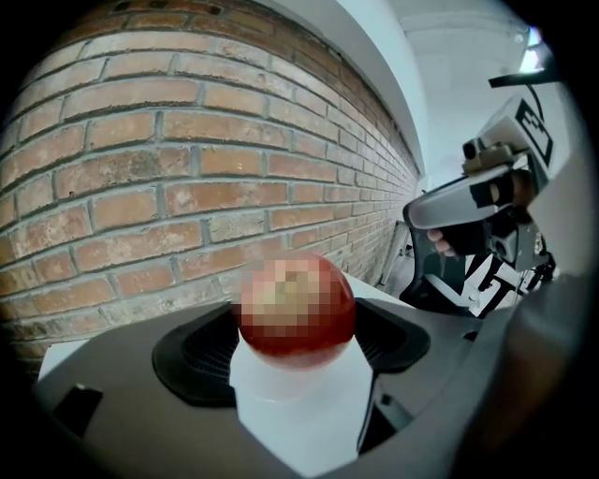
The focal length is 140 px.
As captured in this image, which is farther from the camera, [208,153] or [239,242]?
[239,242]

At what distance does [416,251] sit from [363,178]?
53.1 cm

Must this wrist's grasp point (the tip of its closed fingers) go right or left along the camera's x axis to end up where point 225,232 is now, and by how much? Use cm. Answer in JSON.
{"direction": "left", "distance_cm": 13.8}

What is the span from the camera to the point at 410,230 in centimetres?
69.7

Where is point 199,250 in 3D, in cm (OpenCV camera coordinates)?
(-16.7, 2.1, 21.1)

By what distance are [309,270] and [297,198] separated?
272mm

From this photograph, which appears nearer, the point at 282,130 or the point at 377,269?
the point at 282,130

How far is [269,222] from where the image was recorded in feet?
0.949

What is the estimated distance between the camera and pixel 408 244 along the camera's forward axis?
2.153m

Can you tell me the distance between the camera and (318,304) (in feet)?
0.201

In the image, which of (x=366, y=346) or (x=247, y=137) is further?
(x=247, y=137)

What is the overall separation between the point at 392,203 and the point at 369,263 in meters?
0.477

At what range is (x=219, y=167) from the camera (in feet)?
0.643

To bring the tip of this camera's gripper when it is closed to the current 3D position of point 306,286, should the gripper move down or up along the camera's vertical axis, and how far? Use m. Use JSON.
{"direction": "up", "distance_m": 0.030}

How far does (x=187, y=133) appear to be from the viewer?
14.6cm

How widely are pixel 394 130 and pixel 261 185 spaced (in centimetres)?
96.2

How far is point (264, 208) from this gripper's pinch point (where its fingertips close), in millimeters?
212

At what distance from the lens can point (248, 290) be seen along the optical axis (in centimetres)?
7.0

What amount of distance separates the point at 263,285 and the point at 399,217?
1.537 metres

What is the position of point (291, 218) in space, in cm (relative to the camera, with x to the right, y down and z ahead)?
(-1.7, -4.5, 32.7)

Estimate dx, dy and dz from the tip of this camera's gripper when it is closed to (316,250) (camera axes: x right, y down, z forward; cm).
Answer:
(4.7, -1.5, 31.6)

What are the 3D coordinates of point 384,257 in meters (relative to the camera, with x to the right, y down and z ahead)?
(0.774, 0.182, 1.158)

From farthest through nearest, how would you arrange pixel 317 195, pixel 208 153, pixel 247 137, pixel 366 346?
pixel 317 195 > pixel 247 137 > pixel 208 153 > pixel 366 346

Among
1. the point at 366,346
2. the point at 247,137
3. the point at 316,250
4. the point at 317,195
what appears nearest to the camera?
the point at 366,346

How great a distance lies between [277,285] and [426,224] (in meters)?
0.134

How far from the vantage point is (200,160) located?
0.173m

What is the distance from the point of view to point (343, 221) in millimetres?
485
